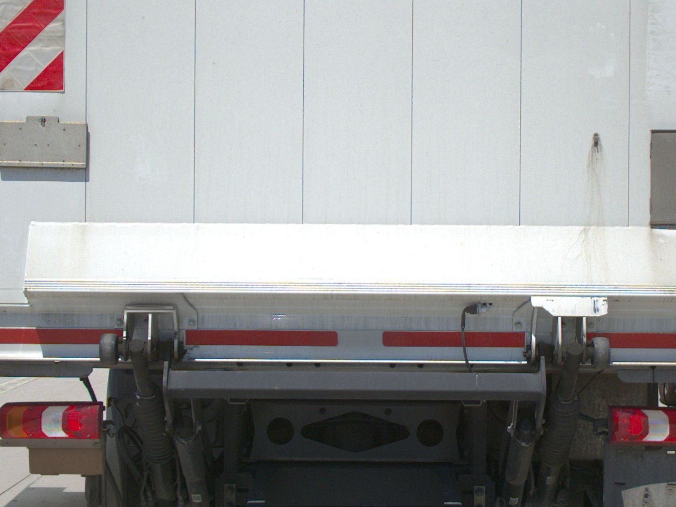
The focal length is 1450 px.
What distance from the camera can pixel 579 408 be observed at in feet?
19.1

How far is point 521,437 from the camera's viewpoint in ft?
22.3

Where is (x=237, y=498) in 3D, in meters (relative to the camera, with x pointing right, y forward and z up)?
(-0.36, 5.18, -0.87)

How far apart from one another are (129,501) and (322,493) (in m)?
0.70

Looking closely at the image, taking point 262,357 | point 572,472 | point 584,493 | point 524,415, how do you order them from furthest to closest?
1. point 524,415
2. point 572,472
3. point 584,493
4. point 262,357

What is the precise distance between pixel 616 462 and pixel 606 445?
8 centimetres

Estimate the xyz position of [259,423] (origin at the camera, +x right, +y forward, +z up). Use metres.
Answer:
(-0.28, 5.06, -0.59)

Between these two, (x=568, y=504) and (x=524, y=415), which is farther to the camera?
(x=524, y=415)

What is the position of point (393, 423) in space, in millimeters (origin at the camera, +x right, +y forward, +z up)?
(211, 5463, -636)

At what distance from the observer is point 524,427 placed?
684 cm

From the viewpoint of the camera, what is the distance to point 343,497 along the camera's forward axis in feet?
17.2

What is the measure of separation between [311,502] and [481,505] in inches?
24.6

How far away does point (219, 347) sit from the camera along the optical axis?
465 cm

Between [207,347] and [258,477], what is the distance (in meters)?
0.79

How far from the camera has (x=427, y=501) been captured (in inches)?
206

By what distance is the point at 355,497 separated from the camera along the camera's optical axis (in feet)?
17.1

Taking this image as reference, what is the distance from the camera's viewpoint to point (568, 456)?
5.84 m

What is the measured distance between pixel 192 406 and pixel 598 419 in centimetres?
204

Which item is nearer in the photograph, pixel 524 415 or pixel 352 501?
pixel 352 501

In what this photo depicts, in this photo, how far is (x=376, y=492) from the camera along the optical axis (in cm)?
517

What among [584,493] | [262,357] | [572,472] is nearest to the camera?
[262,357]

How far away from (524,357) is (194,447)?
9.19 ft

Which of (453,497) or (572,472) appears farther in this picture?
(572,472)
